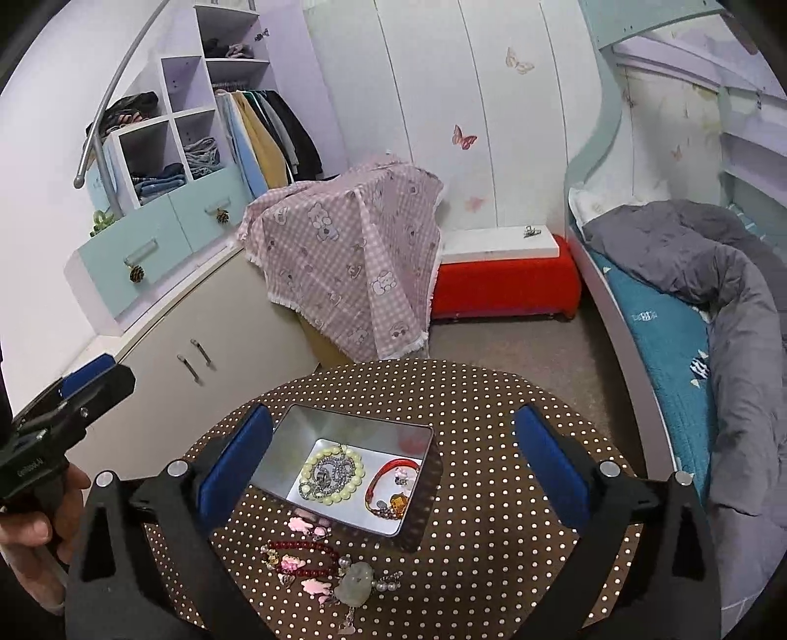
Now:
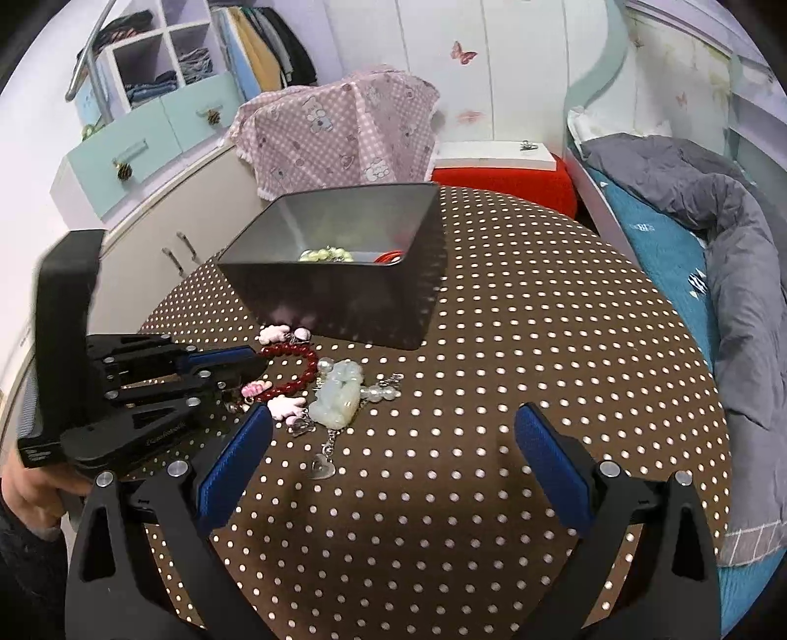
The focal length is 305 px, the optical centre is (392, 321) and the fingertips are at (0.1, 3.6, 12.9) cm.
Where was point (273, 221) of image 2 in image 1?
[288, 420]
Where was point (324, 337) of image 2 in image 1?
[341, 535]
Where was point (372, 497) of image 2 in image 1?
out of view
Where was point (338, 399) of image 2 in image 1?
[355, 590]
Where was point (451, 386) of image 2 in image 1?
[437, 582]
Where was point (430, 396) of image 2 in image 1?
[422, 588]
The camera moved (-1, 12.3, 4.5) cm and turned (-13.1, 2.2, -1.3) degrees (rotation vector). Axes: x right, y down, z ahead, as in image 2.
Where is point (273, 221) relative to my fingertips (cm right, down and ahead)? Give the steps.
Same point in image 1: (288, 420)
Lens distortion: too large to triangulate
Estimated depth ~ 23.5 cm
Right of the camera ~ -10.1 cm
Down from the camera ~ -8.5 cm
From the fingertips = (right, down, depth) - fingertips = (-10.1, -8.5, 23.5) - (0.1, 3.6, 12.9) = (-10.2, -12.1, 10.6) cm
If I closed now, would that point be between the fingertips? no
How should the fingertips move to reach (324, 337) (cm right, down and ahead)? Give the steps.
Same point in image 1: (341, 535)
Lens distortion: too large to triangulate
Estimated depth ~ 21.2 cm
Right of the camera = (x - centre x) * depth / focal length = (324 - 392) * 21.2 / 305 = -4.7 cm
Down from the camera = (y - centre y) * depth / focal length = (337 - 321) * 21.2 / 305 = 1.1 cm
From the fingertips = (right, down, depth) - fingertips = (-4.7, 1.1, 21.2) - (0.1, 3.6, 12.9) = (-4.8, -2.5, 8.3) cm
If I closed now, would that point be between the fingertips? no
